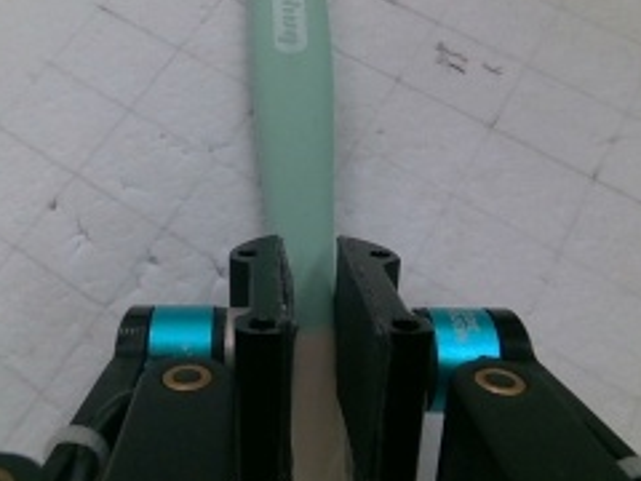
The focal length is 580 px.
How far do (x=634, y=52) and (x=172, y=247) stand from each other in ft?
0.376

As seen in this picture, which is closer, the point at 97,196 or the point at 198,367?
the point at 198,367

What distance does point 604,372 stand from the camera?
115mm

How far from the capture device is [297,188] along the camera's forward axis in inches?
4.05

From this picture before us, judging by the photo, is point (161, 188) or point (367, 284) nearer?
point (367, 284)

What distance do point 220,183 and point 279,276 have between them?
4.5 cm

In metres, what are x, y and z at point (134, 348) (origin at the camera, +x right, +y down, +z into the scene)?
(-0.024, 0.014, 0.072)

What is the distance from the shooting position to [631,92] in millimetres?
139

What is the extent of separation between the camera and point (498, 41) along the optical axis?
142 mm

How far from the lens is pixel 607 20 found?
0.146 metres

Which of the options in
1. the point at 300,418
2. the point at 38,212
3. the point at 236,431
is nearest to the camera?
the point at 236,431

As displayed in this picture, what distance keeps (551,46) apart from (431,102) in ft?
0.109

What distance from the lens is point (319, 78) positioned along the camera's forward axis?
11.3cm

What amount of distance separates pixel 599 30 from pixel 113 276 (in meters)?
0.125

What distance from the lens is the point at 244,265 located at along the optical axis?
0.088 metres

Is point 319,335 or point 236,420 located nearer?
point 236,420

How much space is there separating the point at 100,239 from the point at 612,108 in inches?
4.55

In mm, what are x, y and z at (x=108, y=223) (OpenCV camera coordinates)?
(-44, -4, 117)

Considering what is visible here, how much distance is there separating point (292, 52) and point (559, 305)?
72mm

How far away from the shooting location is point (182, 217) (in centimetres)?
11.9

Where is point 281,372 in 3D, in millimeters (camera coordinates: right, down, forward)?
(-5, 16, 70)

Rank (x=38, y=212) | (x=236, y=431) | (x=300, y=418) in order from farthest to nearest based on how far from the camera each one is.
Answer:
1. (x=38, y=212)
2. (x=300, y=418)
3. (x=236, y=431)

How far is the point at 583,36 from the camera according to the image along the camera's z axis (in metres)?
0.144
